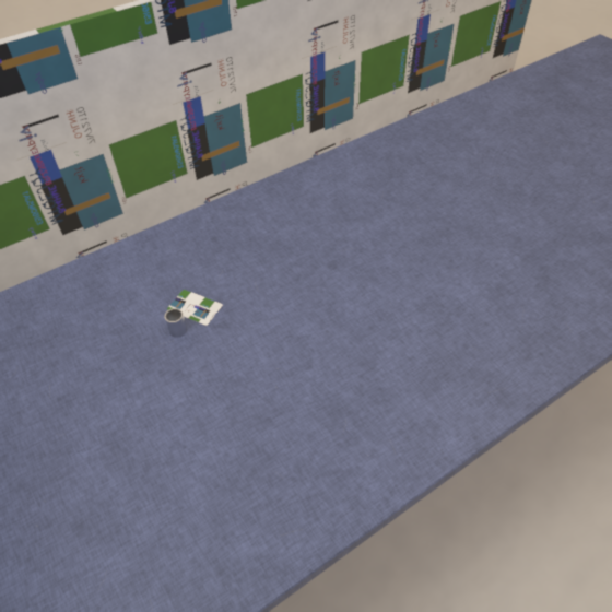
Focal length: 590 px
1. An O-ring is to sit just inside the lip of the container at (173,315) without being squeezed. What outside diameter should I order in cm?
3
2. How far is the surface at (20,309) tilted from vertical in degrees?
90
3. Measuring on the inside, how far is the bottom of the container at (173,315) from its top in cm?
4
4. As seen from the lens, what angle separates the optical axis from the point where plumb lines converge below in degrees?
40
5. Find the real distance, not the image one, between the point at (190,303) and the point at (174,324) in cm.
9
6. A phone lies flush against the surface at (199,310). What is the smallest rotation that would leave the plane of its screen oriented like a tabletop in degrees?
0
